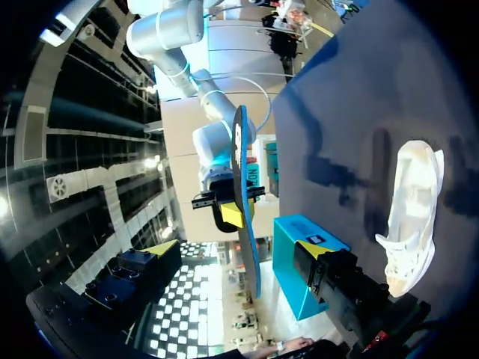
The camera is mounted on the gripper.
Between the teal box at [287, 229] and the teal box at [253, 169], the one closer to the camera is the teal box at [287, 229].
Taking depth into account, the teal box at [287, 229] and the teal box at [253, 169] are 48 in apart.
